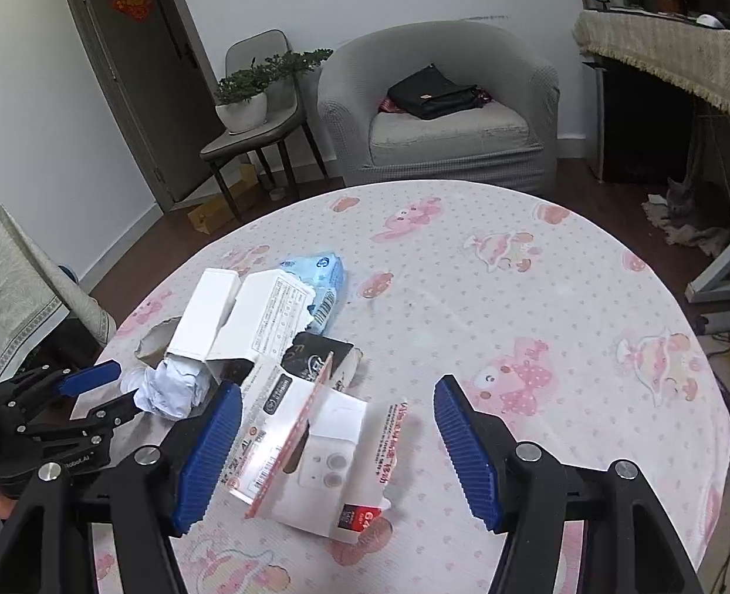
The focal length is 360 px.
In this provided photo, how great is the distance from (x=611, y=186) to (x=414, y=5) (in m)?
1.08

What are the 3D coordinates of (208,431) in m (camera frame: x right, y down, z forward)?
(-0.040, 0.036, 0.083)

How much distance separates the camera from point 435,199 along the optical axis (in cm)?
34.0

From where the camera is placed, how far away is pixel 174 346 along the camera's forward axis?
194 millimetres

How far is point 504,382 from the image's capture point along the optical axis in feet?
0.60

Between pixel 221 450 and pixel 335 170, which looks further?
pixel 335 170

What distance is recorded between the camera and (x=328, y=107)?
867 millimetres

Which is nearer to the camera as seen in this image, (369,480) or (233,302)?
(369,480)

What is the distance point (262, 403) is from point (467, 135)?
3.138 feet

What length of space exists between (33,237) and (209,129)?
1.64 m

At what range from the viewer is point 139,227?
201.3 centimetres

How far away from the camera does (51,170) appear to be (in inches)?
52.93

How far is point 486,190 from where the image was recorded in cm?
33.2

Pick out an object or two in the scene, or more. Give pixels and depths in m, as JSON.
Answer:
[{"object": "torn product card", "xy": [320, 455], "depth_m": 0.162}]

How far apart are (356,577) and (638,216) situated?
4.521 feet

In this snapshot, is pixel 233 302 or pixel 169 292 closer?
pixel 233 302

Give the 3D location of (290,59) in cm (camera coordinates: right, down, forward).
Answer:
(-28.5, -95.4, 120.2)

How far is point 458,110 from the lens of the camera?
1.03 m
